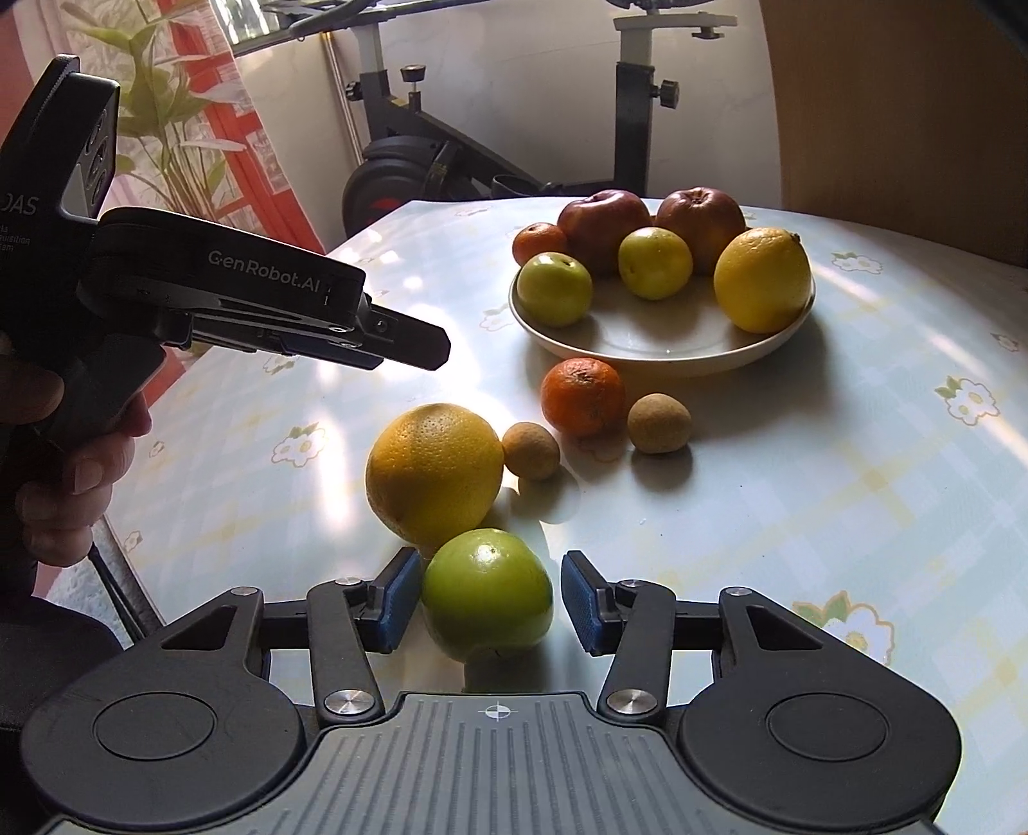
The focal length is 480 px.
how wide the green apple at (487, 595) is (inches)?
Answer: 1.4 in
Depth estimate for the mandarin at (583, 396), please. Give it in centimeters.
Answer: 21.3 cm
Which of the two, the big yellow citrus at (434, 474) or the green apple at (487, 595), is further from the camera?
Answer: the big yellow citrus
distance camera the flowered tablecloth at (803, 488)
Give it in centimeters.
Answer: 17.6 cm
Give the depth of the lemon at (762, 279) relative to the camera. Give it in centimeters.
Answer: 20.6 cm
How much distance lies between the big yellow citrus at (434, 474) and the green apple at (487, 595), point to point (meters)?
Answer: 0.071 m
